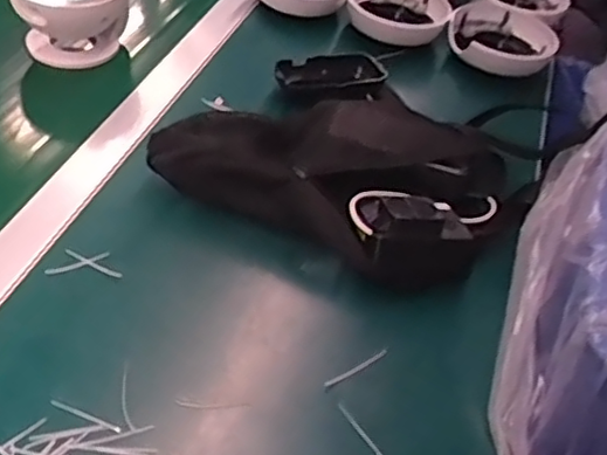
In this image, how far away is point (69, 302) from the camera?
50.5 centimetres

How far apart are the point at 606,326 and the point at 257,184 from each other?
0.867 ft

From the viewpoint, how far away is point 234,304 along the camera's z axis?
53.8cm

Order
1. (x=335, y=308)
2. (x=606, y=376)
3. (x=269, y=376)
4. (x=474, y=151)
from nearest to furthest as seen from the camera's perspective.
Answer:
(x=606, y=376) < (x=269, y=376) < (x=335, y=308) < (x=474, y=151)

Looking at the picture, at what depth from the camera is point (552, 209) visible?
0.53 m

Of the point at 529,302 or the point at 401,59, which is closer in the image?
the point at 529,302

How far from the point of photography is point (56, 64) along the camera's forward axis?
726 mm

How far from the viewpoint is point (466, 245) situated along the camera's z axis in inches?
22.00

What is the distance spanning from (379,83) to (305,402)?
388mm

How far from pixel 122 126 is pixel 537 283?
1.587 ft

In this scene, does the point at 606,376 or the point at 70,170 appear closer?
the point at 606,376

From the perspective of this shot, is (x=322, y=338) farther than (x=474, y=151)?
No

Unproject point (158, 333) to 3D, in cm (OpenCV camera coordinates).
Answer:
(-10.0, 7.3, 49.6)

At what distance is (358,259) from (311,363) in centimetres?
9.4

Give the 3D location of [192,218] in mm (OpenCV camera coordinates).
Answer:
(-91, -8, 589)

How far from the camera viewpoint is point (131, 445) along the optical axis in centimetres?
43.3

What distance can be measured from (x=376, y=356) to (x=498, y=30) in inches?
22.11

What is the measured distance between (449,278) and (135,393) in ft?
0.81

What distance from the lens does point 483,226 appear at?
62.4 cm

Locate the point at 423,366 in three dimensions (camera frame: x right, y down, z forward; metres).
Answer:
(0.083, 0.096, 0.510)

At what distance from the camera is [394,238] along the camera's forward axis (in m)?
0.53

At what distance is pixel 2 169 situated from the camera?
0.85 metres

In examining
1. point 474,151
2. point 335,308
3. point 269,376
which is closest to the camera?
point 269,376
